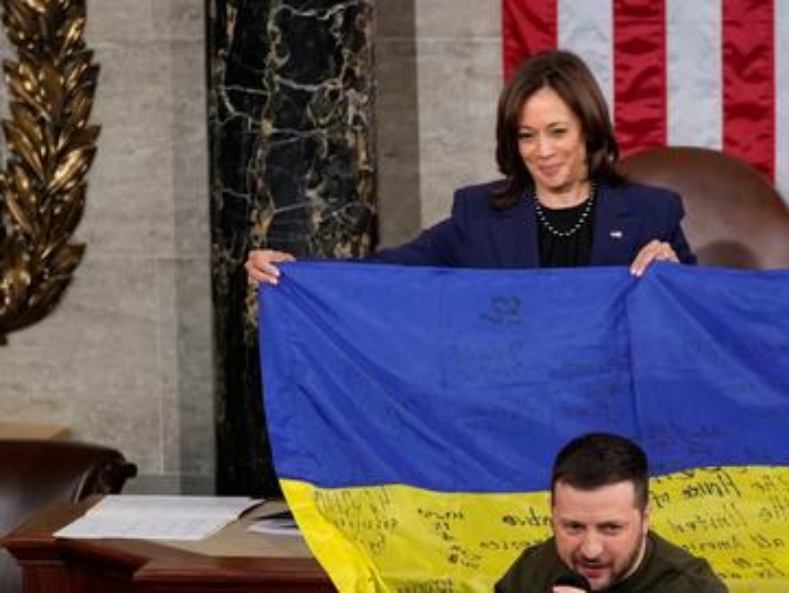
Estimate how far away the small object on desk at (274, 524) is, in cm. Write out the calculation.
Opposite edges: (248, 526), (299, 526)
True size ≈ 13.7 cm
Size in the image = 299 − 248 = 51 px
Focal length ≈ 5310 px
Depth = focal length × true size / size in the image = 5310 × 13.7 / 51 = 1426.4 cm
